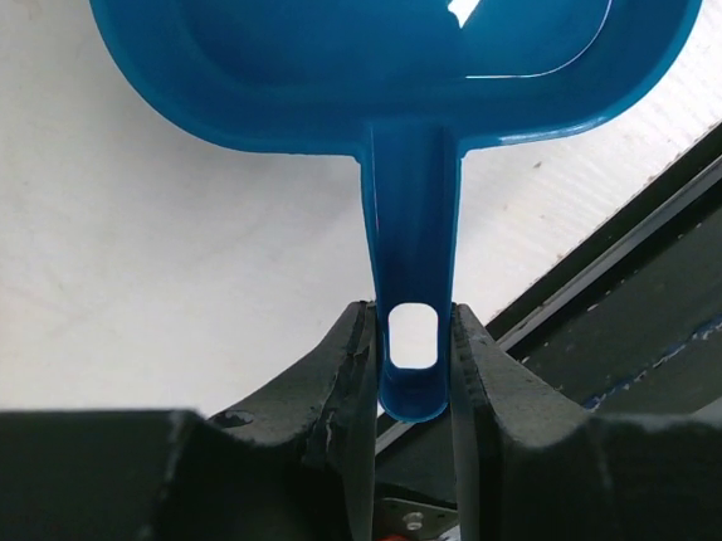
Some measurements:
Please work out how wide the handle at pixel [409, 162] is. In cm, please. About 1.8 cm.
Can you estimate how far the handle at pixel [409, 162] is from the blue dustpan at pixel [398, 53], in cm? My estimate is 3.0 cm.
